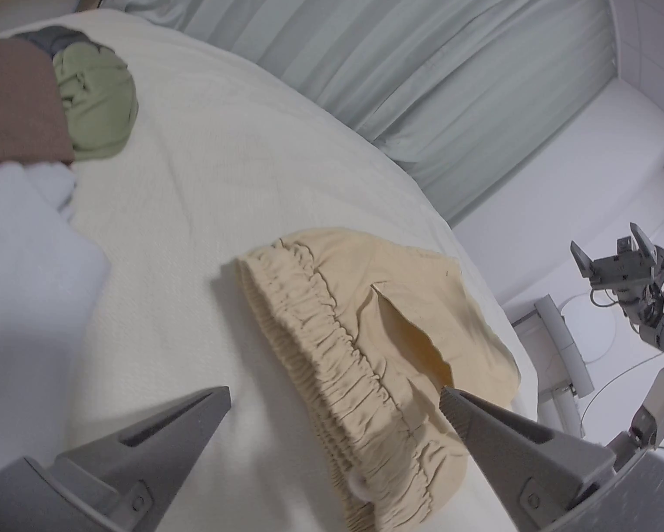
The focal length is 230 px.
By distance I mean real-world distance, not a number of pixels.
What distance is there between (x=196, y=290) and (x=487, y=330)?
44.4cm

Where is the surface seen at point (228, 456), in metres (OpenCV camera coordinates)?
(-0.040, 0.072, 0.064)

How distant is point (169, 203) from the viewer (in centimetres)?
11.8

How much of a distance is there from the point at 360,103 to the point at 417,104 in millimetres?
355

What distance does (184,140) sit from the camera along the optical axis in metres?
0.16

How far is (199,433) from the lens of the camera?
57mm

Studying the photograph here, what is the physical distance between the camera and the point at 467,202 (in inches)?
71.06

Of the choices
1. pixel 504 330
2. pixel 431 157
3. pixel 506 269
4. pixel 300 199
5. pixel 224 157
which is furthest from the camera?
pixel 506 269

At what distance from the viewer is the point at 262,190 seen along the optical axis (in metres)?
0.18

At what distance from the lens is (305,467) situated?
0.08m

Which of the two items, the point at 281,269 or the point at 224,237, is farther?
the point at 224,237

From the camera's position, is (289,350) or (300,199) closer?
(289,350)

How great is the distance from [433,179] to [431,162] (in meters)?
0.17

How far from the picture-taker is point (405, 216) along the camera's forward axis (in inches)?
18.73

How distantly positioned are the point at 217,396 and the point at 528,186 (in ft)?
7.79

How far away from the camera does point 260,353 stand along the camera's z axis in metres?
0.10

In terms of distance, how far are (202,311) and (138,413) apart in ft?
0.17

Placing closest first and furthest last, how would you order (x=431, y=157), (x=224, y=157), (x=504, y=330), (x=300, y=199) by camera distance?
1. (x=224, y=157)
2. (x=300, y=199)
3. (x=504, y=330)
4. (x=431, y=157)

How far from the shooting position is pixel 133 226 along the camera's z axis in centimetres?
9.4

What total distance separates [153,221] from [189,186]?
0.143 feet

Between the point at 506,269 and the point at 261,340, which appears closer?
the point at 261,340

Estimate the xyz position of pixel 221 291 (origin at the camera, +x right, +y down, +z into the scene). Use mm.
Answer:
(-57, 13, 109)

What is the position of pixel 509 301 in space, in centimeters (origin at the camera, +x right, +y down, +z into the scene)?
(189.0, 34.7, 199.8)
